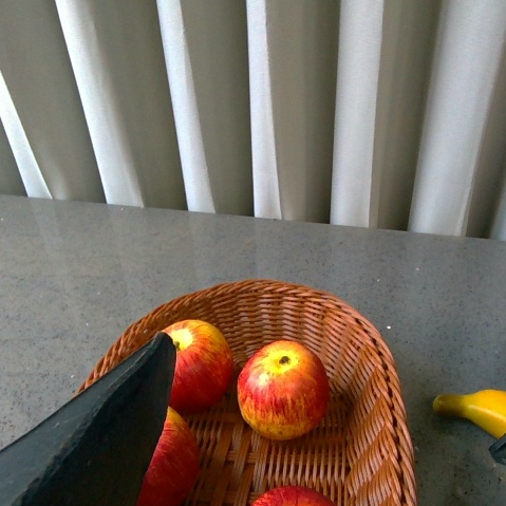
The axial distance from the jaws to the apple seen at (284, 388) is 12.9 cm.
Moving straight along its axis, the tool tip reaches the level of the wicker basket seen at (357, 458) after 11.0 cm.
For pointing at the apple seen at (284, 388), the required shift in the wrist image is down.
Aligning the fingers with the yellow banana seen at (492, 409), as seen in the wrist camera, takes a vertical move of 21.1 cm down.
The lateral offset of the yellow banana seen at (492, 409) from the gripper fingertips is 14.8 cm right.
To center on the apple seen at (284, 388), the arm must translate left.
